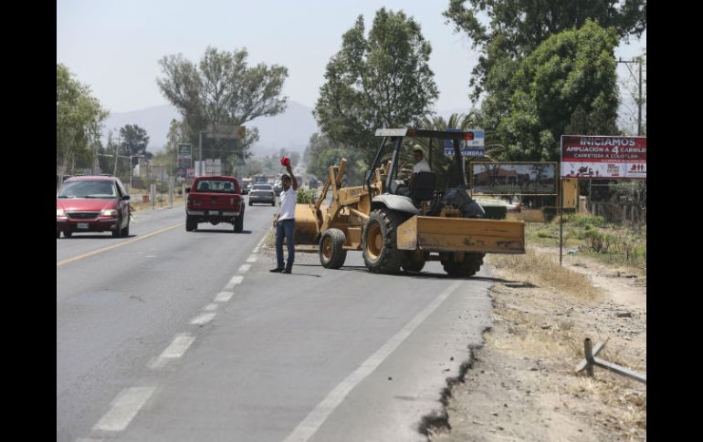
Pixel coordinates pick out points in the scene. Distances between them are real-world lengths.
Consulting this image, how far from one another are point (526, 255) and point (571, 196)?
20.4 metres

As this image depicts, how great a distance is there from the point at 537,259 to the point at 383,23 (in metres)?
49.8

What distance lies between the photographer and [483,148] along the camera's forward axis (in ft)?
166

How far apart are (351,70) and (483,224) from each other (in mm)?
55534

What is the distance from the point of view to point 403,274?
19.9 meters

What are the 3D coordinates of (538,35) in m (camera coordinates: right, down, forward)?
(10.74, -10.66, 64.50)

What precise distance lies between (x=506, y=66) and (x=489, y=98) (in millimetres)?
2103

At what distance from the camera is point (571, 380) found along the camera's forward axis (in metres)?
9.70

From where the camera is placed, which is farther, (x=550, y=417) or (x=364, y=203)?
(x=364, y=203)

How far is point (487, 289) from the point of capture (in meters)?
17.6

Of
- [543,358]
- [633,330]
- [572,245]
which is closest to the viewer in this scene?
[543,358]

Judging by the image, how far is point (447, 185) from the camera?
20.3 metres

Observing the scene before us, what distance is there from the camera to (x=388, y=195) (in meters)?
19.8

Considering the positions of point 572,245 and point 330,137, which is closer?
point 572,245

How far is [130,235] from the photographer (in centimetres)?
3456

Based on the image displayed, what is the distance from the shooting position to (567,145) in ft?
90.9

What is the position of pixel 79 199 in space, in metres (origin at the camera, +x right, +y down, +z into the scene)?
(-7.96, -0.64, 32.84)

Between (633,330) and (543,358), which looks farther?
(633,330)

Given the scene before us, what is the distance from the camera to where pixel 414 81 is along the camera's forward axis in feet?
242

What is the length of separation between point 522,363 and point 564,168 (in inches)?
680

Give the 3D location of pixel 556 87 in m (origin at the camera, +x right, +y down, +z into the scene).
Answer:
(10.02, -6.56, 54.81)

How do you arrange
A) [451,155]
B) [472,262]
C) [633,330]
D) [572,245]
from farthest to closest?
[572,245] → [451,155] → [472,262] → [633,330]

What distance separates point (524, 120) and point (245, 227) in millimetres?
18694
